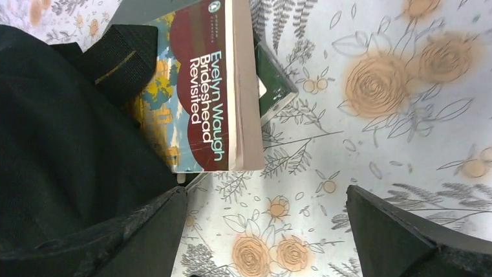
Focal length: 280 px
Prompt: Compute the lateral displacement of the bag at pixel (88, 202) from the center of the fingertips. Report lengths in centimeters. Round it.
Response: Lining my fingers up with the bag takes a sideways move of 11 cm left.

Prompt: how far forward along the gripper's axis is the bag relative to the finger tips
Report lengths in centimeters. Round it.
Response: The approach depth from the fingertips to the bag is about 1 cm.

